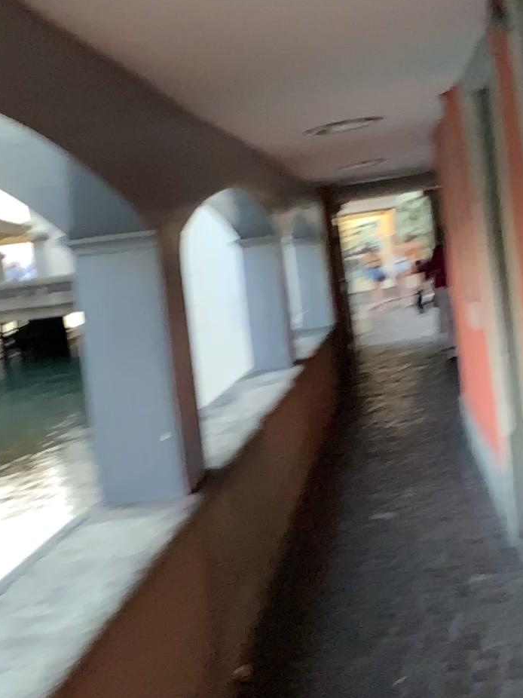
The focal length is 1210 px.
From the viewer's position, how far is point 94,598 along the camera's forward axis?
2840 mm

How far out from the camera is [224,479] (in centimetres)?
475

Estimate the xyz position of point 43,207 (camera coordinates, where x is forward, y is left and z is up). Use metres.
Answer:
(3.30, 0.60, 0.38)

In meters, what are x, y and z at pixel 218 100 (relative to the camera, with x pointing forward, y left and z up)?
(4.42, 0.16, 0.90)

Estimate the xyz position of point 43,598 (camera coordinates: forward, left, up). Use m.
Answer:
(2.83, 0.52, -0.59)

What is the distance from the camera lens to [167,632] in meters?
3.32

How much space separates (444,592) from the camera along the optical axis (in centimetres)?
461

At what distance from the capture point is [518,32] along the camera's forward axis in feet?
8.61

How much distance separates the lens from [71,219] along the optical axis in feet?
11.1

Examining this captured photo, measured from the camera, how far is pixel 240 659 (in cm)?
414

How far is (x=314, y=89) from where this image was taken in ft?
14.7

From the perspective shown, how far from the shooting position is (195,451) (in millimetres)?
4427
